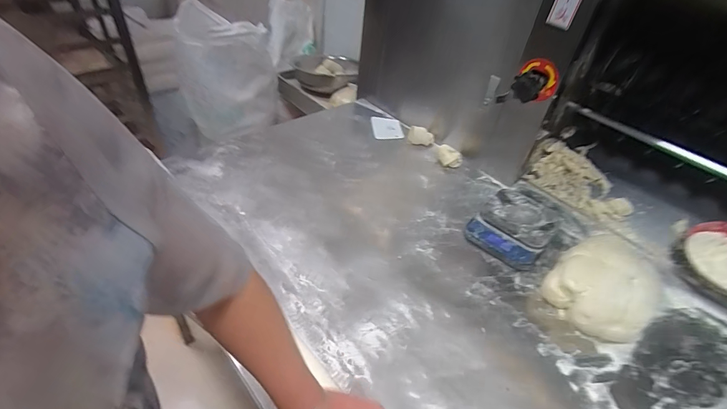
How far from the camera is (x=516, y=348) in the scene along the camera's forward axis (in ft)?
2.092

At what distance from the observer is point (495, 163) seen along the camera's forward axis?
1072 mm

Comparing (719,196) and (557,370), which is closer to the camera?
(557,370)

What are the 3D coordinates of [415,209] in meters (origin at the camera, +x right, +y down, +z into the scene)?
(0.121, 0.011, 0.869)

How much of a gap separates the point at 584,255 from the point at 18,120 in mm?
802

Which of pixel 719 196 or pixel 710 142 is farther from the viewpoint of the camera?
pixel 719 196

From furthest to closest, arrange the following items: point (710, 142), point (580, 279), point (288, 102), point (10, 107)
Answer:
point (288, 102) > point (710, 142) > point (580, 279) > point (10, 107)

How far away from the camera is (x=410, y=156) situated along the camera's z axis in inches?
41.10

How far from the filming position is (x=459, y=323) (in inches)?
25.90

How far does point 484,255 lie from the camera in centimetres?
78.0

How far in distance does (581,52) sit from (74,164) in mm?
907

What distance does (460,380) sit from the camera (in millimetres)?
583

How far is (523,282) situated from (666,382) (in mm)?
262

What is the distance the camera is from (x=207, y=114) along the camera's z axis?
5.113ft

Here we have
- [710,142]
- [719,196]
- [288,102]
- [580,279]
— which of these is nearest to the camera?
[580,279]

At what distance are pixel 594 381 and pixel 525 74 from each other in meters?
0.588

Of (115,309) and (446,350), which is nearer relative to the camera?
(115,309)

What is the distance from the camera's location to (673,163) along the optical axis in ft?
2.756

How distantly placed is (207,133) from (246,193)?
0.950 metres

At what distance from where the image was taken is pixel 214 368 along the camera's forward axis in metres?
1.199

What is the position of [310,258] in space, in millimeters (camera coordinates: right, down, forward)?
(-105, 106, 735)

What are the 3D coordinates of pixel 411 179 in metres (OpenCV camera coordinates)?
(0.125, -0.065, 0.965)

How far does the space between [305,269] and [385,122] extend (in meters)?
0.623
